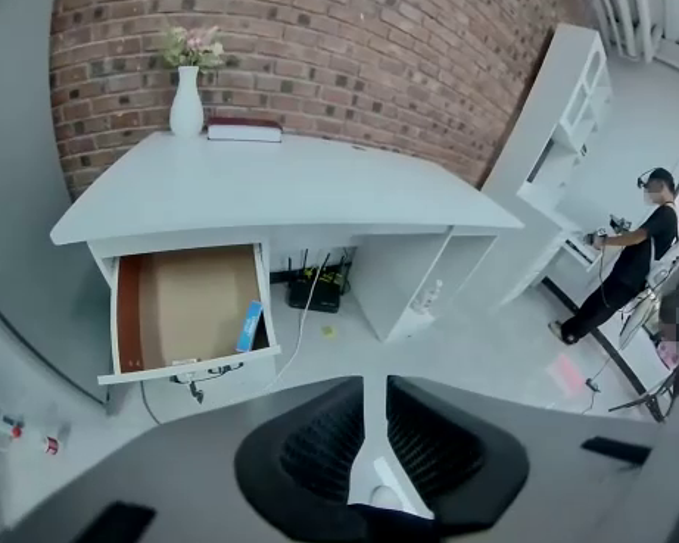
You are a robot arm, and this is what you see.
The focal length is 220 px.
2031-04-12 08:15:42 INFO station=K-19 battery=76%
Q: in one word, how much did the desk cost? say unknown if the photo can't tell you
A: unknown
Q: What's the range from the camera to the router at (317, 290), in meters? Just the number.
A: 1.30
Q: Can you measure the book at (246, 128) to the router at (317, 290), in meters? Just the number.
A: 0.89
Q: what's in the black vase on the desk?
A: flowers, but the vase is white
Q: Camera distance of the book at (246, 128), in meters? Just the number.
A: 0.65
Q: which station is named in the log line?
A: the station is K-19.
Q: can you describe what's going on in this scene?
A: a gripper is facing a white desk against a brick wall, with one drawer pulled open. there's a vase of flowers and a book on the desktop, and a black device with antennas underneath. off to the right, someone in dark clothes is standing by a white shelf unit.
